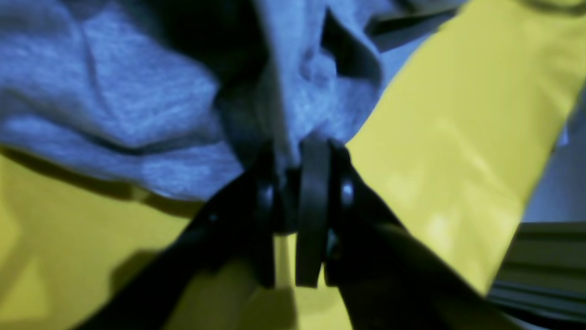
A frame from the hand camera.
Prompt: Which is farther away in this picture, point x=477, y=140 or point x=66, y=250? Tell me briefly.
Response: Farther: point x=477, y=140

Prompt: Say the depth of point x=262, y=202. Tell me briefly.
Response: Its depth is about 9.1 centimeters.

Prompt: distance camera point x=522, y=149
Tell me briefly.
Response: 23.6 centimeters.

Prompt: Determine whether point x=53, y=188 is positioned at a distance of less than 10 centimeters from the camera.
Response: No

